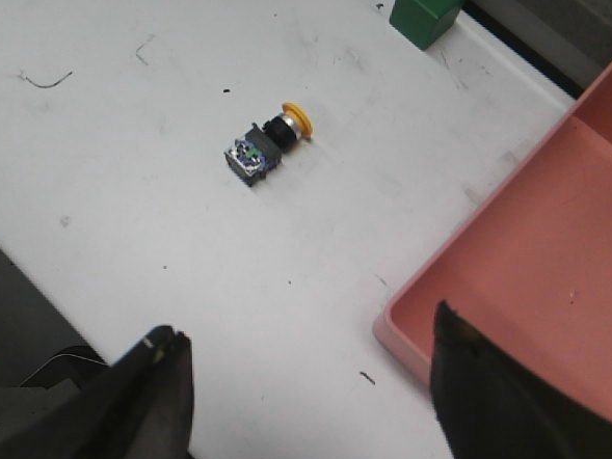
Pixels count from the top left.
How far off is the spot at (519, 424) from whoever took this picture? No need to be exact.
=> 7 cm
Straight-line distance, the spot at (153, 249) to the spot at (565, 108)? No need to be exact.
=> 41 cm
Estimate depth: the spot at (397, 220). No need to be exact.
=> 46 cm
Tell me how far into the scene the spot at (565, 108) sits, measured from the camera. No need to be exact.
=> 50 cm
Is the spot at (406, 225) nearer than 90 cm to the camera or not?
=> yes
I'd like the distance from the camera to the spot at (68, 417). No need to be exact.
=> 8 cm
